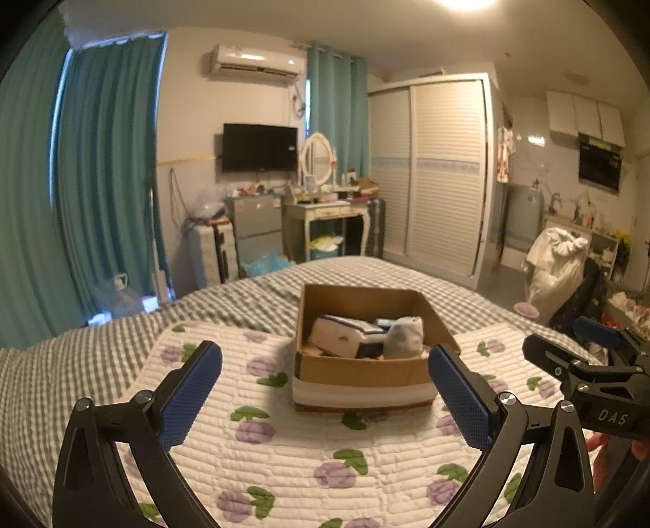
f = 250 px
Operator: Find a cardboard box. Give the pixel, then the depth in meters. Format: JSON
Robot: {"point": [358, 366], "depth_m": 0.3}
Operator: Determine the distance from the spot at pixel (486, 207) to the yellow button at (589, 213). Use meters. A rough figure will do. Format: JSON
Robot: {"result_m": null}
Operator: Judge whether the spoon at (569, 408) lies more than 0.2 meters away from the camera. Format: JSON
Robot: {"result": null}
Operator: If I'm looking through this camera, how far away is the spot at pixel (417, 107), in meters? A rough figure will do. Format: JSON
Robot: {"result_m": 2.0}
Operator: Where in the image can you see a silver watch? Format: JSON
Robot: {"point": null}
